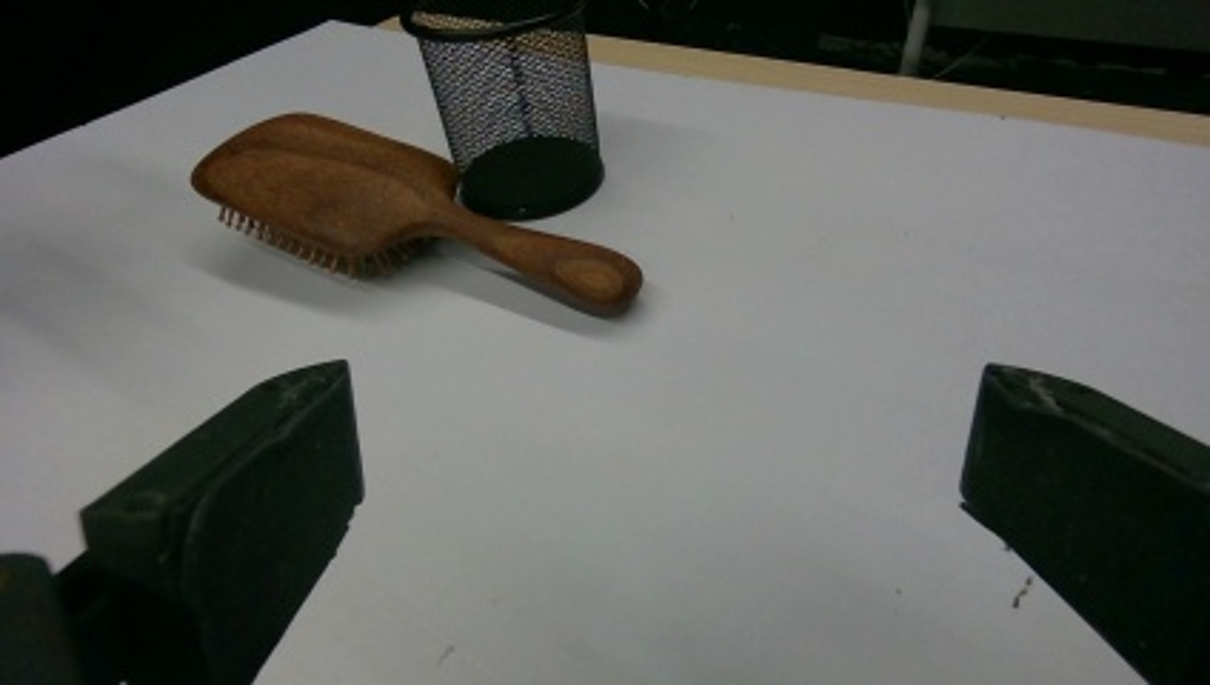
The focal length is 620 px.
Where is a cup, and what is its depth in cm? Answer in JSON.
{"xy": [500, 47], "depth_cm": 26.5}
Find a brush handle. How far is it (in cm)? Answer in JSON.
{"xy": [589, 275], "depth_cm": 25.6}
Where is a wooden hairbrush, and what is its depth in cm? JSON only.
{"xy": [335, 192], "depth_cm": 28.6}
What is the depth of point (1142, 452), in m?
0.063
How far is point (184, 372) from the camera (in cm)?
27.1
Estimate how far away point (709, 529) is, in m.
0.196
